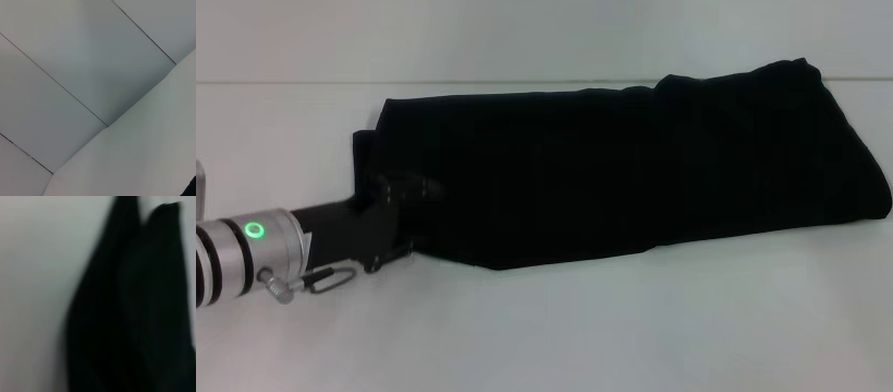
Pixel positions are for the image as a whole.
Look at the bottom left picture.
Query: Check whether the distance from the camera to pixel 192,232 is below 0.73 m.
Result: Yes.
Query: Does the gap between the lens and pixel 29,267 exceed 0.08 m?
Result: Yes.
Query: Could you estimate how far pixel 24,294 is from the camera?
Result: About 12.9 cm.
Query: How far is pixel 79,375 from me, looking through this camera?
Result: About 16.6 cm.
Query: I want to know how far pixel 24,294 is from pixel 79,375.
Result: About 6.1 cm.
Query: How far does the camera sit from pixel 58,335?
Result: About 15.3 cm.
